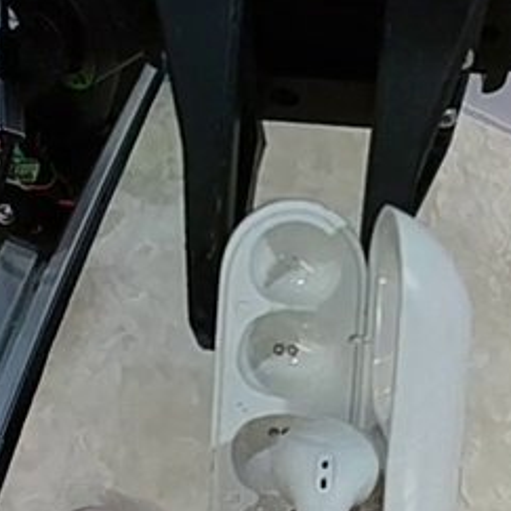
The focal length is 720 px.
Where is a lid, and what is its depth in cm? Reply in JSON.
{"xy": [417, 293], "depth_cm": 9.9}
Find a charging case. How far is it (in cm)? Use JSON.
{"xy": [333, 331], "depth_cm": 11.8}
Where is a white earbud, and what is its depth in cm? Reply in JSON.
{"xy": [322, 465], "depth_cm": 8.9}
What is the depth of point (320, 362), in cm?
11.7
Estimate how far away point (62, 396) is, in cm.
36.1
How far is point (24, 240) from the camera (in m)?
0.393
